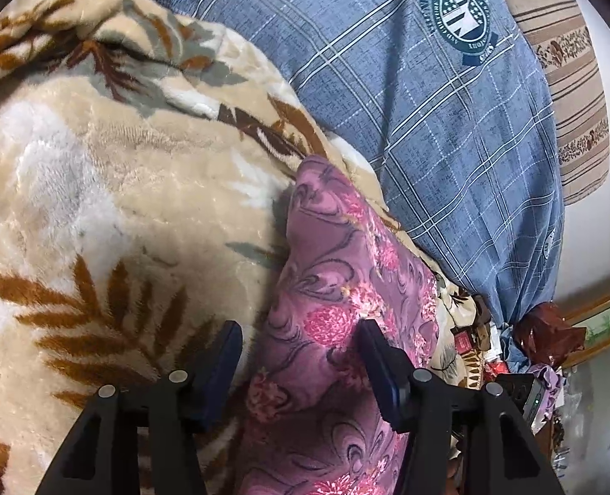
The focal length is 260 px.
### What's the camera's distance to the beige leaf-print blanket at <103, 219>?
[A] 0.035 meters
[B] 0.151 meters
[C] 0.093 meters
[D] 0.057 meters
[C] 0.093 meters

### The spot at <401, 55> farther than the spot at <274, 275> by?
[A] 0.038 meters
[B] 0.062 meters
[B] 0.062 meters

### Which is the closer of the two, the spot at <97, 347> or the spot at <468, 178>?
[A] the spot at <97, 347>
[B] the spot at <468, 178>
[A] the spot at <97, 347>

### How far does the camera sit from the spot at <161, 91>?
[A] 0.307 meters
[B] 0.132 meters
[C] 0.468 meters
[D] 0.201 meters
[B] 0.132 meters

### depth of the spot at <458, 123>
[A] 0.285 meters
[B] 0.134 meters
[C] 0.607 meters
[A] 0.285 meters

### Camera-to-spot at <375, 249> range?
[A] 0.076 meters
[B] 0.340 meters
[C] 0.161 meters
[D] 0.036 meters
[C] 0.161 meters

